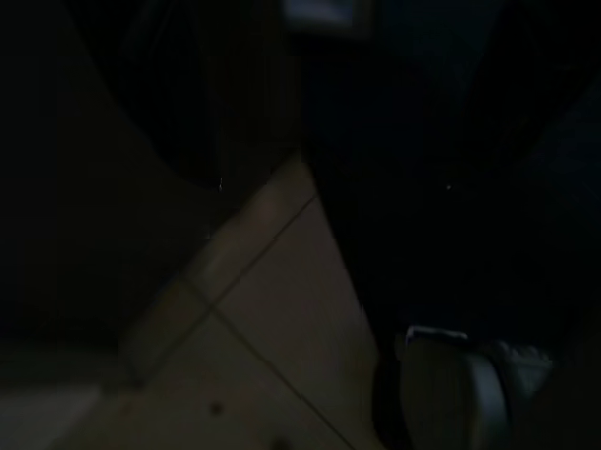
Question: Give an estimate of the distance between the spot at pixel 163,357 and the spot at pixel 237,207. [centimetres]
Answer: About 29.6 centimetres

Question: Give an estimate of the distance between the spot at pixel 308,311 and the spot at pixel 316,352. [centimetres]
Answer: About 7.0 centimetres

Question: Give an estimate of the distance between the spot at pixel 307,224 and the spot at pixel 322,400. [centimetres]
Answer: About 30.8 centimetres

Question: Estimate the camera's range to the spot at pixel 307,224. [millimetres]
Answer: About 714 millimetres

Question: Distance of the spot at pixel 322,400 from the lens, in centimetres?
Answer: About 59.6 centimetres

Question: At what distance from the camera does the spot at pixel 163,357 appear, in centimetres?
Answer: About 64.5 centimetres

